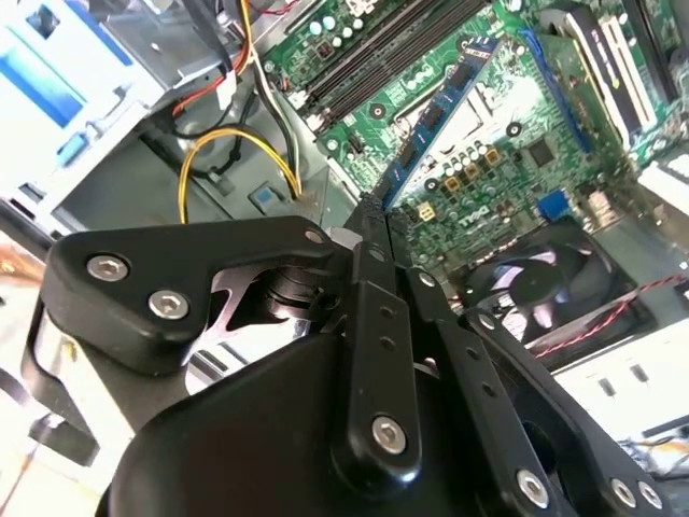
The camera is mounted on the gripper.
From where the picture was taken, the point at <254, 117> is about 332 mm away.
In the real scene, the point at <224, 280> and the point at <312, 41> are separated by 255 mm, point to point.
Measured in 3D, the distance from the point at <660, 227> to the point at <254, 117> is 300 mm.
Between the point at <324, 246> and the point at <361, 263>, the distance is 11 mm.
From the viewpoint of this photo, the point at <573, 433> is 88 mm away.
The estimated depth of the point at <324, 246> from the camera is 116 mm.
